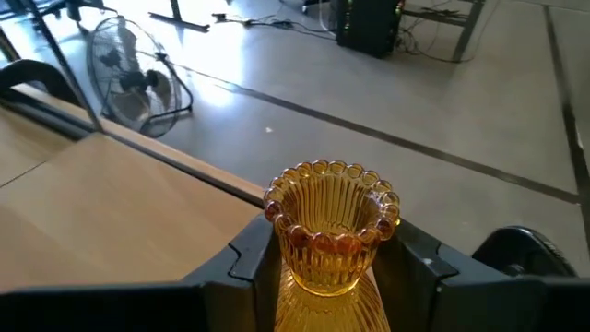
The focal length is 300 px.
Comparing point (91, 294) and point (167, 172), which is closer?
point (91, 294)

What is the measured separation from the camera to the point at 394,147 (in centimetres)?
168.7

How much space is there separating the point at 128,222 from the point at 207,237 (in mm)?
57

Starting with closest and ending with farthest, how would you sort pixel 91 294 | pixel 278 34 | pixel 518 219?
pixel 91 294 → pixel 518 219 → pixel 278 34

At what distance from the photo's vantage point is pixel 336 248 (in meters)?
0.079

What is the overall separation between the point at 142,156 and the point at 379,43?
8.437 ft

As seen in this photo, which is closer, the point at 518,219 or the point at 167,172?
the point at 167,172

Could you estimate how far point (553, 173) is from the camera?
1576mm

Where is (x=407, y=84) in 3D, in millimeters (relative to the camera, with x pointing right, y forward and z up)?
(799, 2215, 615)

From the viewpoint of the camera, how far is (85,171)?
234 millimetres

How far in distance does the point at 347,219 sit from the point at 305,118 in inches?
69.91

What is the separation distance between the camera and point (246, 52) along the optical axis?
8.199ft

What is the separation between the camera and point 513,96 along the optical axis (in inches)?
84.25

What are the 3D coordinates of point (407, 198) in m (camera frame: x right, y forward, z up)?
(0.513, 1.424, -0.151)

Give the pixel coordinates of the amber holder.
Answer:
(332,231)

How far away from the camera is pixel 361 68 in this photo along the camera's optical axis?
2363mm

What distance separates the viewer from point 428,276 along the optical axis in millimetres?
63

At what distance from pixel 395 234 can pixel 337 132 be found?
1713mm
